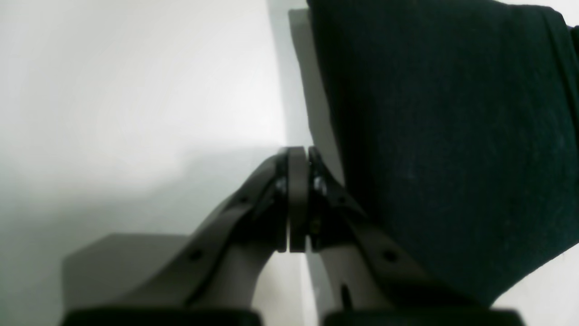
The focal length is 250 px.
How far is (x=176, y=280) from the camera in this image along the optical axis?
56mm

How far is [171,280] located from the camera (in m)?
0.056

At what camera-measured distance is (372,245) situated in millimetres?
67

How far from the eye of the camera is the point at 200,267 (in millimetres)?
59

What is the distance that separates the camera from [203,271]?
2.28 inches
